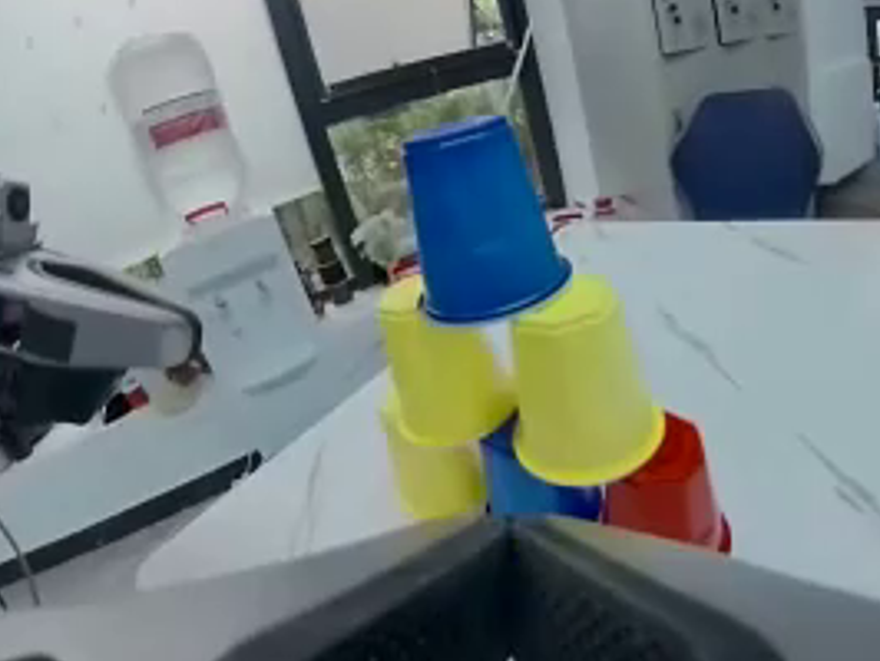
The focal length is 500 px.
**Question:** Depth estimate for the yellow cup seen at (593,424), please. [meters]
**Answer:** The depth is 0.20 meters.

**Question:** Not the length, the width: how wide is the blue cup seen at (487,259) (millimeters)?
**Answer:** Something like 48 millimeters.

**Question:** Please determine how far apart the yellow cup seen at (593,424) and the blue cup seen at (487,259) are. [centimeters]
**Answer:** ~8 centimeters

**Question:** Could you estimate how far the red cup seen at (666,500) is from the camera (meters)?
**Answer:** Somewhere near 0.20 meters.

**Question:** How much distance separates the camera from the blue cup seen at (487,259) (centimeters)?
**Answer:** About 20 centimeters.

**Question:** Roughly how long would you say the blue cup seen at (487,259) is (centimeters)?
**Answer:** 8 centimeters end to end.

